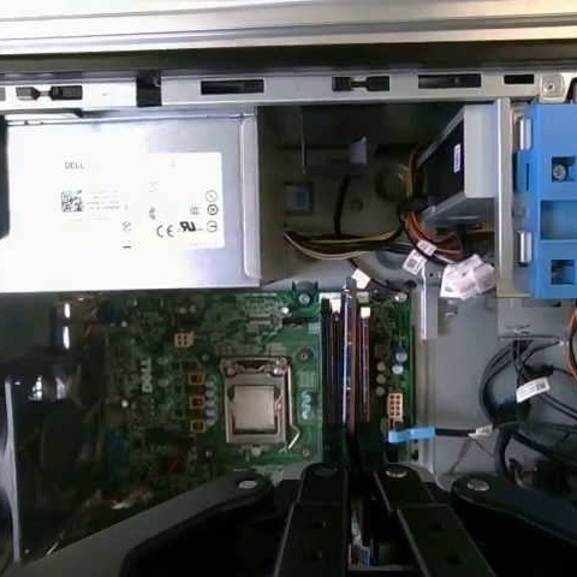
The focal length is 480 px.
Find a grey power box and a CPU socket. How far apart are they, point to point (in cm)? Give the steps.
Grey power box: at (124, 203), depth ≈ 21.5 cm
CPU socket: at (257, 384), depth ≈ 35.8 cm
Offset in the image plane ≈ 11.7 cm
Depth offset = 35.8 − 21.5 = 14.3 cm
Distance = √(offset in the image plane² + depth offset²) = √(11.7² + 14.3²) = 18.5 cm
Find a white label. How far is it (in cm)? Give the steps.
Pixel: (535, 387)
Opposite edges: (516, 396), (548, 382)
Span in pixels = √((548 − 516)² + (396 − 382)²) = 35 px
Actual span ≈ 2.4 cm
Distance = focal length × actual span / span in pixels = 480 × 2.4 / 35 = 32.9 cm
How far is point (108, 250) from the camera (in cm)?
21.6
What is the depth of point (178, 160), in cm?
21.3
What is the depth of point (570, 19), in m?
0.19
